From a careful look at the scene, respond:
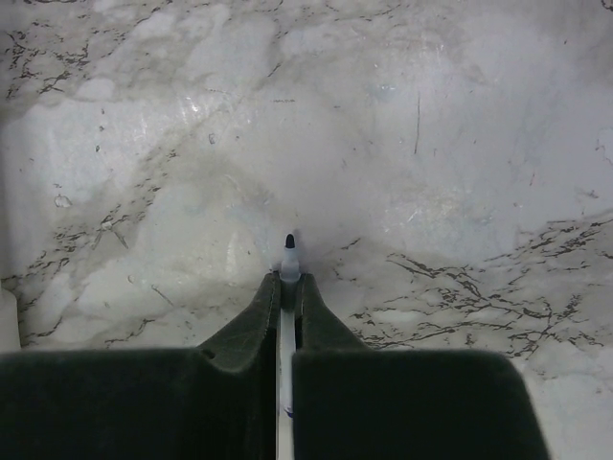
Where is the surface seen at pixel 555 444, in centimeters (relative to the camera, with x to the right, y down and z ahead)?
(11.8, 10.2, 17.8)

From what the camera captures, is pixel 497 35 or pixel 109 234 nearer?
pixel 497 35

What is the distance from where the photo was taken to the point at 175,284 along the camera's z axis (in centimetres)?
15.6

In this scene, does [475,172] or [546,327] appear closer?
[475,172]

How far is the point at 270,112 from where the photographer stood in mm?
128

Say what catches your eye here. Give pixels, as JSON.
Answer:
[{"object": "thin clear-barrelled pen", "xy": [288, 251]}]

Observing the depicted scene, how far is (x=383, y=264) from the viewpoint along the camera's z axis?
5.80 inches

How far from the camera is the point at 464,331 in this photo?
15.7cm

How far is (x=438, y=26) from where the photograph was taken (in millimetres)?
116

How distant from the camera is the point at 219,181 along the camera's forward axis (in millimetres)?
138

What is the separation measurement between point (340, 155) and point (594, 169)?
0.292 ft

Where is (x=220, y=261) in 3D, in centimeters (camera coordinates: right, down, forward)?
(-3.6, 1.1, 15.1)

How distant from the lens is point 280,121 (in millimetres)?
129

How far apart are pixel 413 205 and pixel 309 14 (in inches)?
2.86

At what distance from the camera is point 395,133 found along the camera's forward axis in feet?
0.42

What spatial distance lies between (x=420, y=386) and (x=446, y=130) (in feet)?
0.38

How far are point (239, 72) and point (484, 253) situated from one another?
11.1cm
